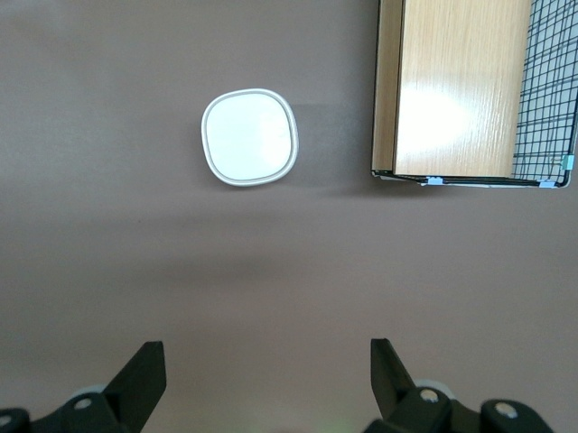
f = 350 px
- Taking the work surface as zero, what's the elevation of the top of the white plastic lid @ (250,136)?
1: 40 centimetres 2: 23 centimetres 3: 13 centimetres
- 3
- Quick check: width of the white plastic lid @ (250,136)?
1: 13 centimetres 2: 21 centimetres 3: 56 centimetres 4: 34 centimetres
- 1
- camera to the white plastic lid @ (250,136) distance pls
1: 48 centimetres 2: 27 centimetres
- 1
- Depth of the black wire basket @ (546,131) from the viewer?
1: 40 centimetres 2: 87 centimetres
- 1
